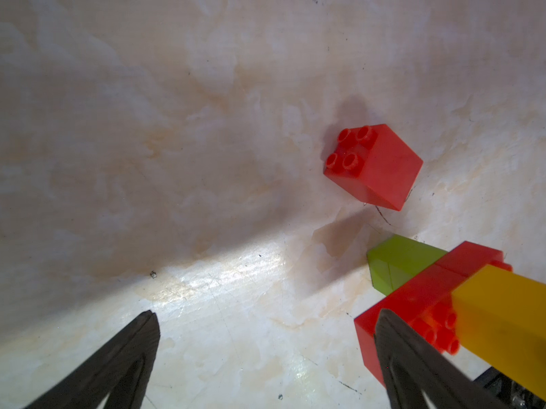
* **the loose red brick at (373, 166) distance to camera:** 127 mm
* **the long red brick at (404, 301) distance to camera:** 125 mm
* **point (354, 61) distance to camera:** 146 mm
